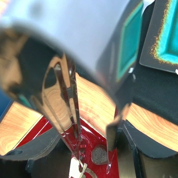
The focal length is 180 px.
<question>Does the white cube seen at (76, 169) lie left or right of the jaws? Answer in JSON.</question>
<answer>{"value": "left"}</answer>
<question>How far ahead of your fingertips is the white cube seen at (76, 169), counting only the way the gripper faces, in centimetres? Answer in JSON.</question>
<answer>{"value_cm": 1}</answer>
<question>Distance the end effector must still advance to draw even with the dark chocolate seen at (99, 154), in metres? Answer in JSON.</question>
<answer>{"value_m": 0.03}</answer>
